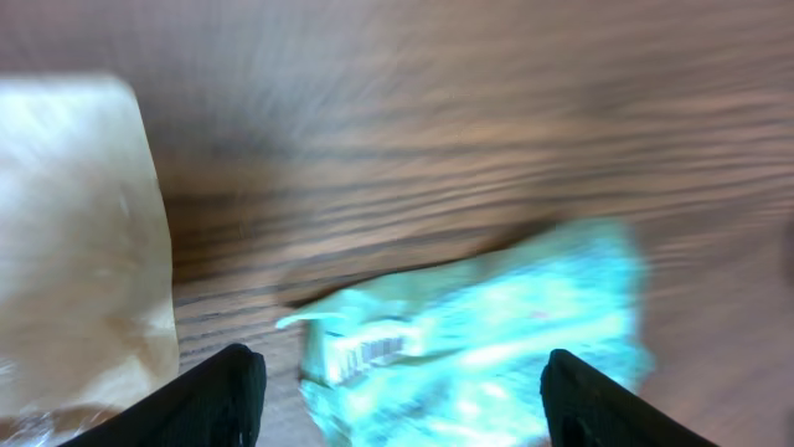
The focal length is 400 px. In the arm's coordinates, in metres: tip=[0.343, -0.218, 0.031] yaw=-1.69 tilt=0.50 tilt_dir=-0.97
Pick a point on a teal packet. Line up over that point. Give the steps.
Teal packet: pixel (431, 342)
Going straight down, the gripper lands at: (364, 330)
Gap right in the image ≈ 0.021 m
Gap up in the image ≈ -0.007 m
Image right, in the arm's axes = (cos(yaw), sin(yaw)) = (cos(-1.69), sin(-1.69)) = (-0.119, -0.993)
Image up, in the arm's axes = (-sin(yaw), cos(yaw)) = (0.993, -0.119)
Move = gap right * image right + gap up * image up = 0.021 * (-0.119, -0.993) + (-0.007) * (0.993, -0.119) = (-0.009, -0.020) m
New position = tip + move = (0.343, -0.218) + (-0.009, -0.020) = (0.334, -0.238) m
Length of the move = sqrt((-0.009)^2 + (-0.020)^2) = 0.022 m
Already lined up (within 0.02 m)? 0.022 >= 0.02, so no
